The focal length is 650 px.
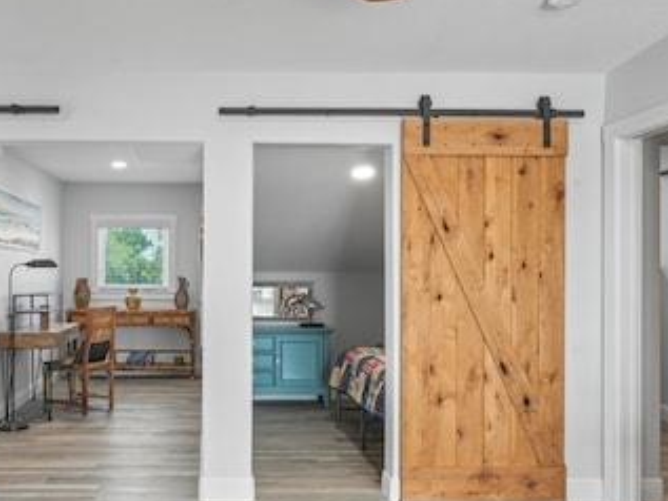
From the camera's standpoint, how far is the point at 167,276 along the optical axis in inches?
321

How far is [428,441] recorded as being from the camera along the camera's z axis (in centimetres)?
384

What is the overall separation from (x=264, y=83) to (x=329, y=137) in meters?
0.49

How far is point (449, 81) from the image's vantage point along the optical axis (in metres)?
4.03

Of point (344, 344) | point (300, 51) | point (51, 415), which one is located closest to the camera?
point (300, 51)

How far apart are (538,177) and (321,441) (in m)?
2.49

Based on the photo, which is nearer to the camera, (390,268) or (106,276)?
(390,268)

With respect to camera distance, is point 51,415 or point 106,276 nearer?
point 51,415

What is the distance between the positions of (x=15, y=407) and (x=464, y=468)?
421cm

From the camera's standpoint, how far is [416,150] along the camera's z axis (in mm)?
3916

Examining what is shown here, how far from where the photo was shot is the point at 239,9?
295 cm

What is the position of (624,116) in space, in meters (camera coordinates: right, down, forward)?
(1.54, -0.72, 3.96)

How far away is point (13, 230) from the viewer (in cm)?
582

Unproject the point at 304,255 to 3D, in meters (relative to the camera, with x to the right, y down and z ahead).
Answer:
(-0.32, 0.06, 6.48)

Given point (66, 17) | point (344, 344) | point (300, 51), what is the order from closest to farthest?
1. point (66, 17)
2. point (300, 51)
3. point (344, 344)

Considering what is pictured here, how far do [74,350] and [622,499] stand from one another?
4610 mm

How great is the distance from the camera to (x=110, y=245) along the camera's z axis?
807 cm

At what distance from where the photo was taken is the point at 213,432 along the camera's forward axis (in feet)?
12.0

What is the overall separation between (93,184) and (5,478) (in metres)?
4.96

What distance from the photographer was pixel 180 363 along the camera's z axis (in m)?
7.93

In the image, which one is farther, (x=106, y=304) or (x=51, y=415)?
(x=106, y=304)

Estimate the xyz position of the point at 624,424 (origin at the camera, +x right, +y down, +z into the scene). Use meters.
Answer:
(1.59, 0.99, 3.97)

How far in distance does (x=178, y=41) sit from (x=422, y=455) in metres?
2.65
